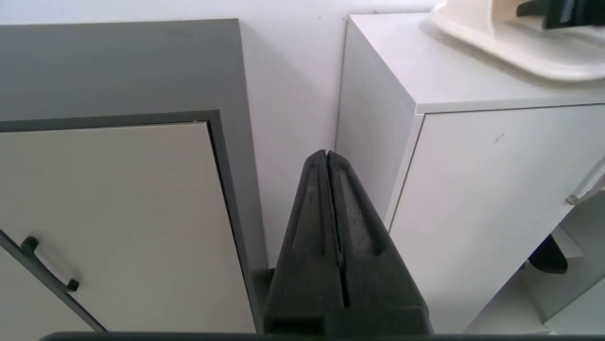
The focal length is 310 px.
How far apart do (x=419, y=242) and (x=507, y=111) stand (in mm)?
232

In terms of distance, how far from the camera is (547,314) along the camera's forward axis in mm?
756

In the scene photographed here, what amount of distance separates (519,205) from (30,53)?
68.0 centimetres

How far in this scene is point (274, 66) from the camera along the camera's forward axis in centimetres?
58.1

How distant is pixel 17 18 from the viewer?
484mm

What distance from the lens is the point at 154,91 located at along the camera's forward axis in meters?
0.321

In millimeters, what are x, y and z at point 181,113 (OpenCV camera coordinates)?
(-115, -59, 295)

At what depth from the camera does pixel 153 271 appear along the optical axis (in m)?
0.471

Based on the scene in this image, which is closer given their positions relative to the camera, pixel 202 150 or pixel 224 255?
pixel 202 150

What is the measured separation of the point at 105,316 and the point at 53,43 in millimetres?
454

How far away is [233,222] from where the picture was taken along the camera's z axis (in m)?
0.415

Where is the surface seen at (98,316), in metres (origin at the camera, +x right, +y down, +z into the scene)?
(-0.362, 0.252, 0.544)

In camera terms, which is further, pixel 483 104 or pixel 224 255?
pixel 224 255

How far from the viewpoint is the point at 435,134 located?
32.4 cm

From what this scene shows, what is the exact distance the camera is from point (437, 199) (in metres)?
0.398

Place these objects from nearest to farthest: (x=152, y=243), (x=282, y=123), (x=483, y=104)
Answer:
(x=483, y=104) < (x=152, y=243) < (x=282, y=123)

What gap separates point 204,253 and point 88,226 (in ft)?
0.500

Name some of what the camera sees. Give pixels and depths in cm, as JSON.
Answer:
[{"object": "dark handle", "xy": [30, 245], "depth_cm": 38.4}]
